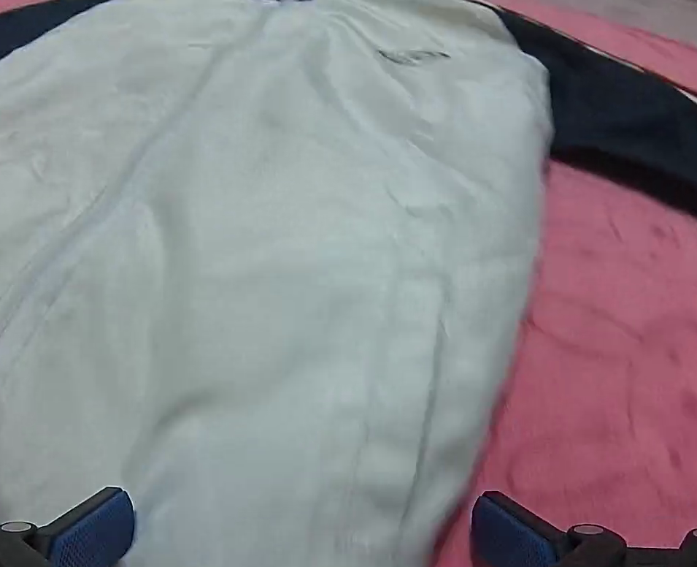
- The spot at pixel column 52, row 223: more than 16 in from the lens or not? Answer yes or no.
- No.
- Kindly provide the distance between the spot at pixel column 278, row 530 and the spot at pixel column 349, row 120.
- 7.5 in.
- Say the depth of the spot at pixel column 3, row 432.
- 5.5 in.
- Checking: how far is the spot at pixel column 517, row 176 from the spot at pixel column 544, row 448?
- 4.3 in.
